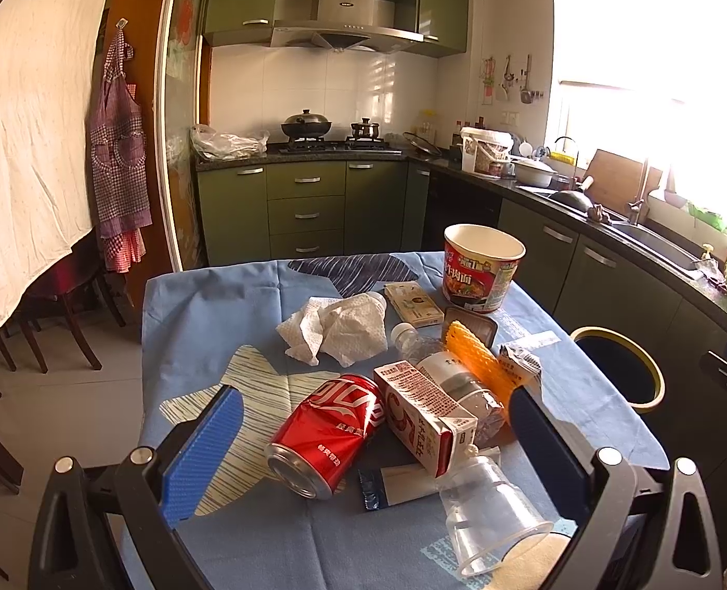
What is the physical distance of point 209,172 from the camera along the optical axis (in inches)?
59.81

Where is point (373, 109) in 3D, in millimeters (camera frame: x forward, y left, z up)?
(2087, -64, 1373)

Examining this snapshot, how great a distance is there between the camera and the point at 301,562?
17.5 centimetres

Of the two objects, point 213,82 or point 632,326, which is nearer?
point 632,326

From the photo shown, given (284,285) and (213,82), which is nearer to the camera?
(284,285)

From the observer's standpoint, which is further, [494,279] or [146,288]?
[146,288]

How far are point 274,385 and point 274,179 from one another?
62.14 inches

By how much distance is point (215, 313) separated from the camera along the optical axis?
44.7 cm

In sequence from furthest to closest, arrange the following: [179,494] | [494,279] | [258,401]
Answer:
[494,279], [258,401], [179,494]

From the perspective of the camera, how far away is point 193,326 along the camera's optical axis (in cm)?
41.7

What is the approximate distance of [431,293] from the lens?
521mm

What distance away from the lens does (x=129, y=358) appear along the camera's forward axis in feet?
4.17

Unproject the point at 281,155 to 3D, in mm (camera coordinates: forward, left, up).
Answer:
(1631, 462, 780)

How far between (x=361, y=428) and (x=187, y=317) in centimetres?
34.0

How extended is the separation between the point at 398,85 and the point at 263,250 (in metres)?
1.57

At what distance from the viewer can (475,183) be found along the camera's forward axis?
126.9cm

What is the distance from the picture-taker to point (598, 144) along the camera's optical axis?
45.43 inches

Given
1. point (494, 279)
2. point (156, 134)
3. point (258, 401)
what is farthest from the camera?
point (156, 134)

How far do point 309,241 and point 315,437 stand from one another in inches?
70.31

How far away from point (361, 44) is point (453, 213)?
1.42 metres

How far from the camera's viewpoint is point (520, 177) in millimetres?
1286

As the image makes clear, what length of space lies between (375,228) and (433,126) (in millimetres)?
1001

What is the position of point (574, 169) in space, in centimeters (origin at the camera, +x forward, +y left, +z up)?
(122.5, -102.5, 62.4)
